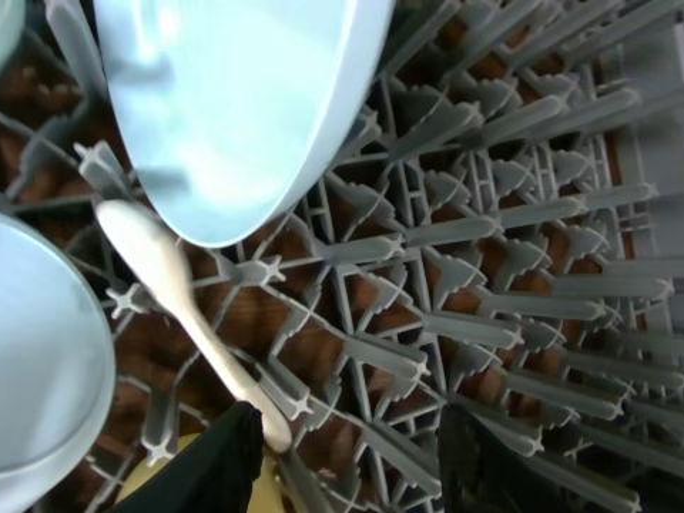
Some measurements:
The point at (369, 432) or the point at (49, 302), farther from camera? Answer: The point at (369, 432)
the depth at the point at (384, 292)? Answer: Around 0.264 m
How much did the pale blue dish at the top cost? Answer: Can't tell from the photo.
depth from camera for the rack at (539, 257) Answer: Around 0.304 m
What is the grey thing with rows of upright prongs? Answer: It is a dish rack, like the ones in a dishwasher.
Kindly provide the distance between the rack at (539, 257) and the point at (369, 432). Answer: Around 0.158 m
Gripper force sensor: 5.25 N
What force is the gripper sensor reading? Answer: 5.25 N
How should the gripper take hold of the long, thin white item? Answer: Gently, by its narrow handle.
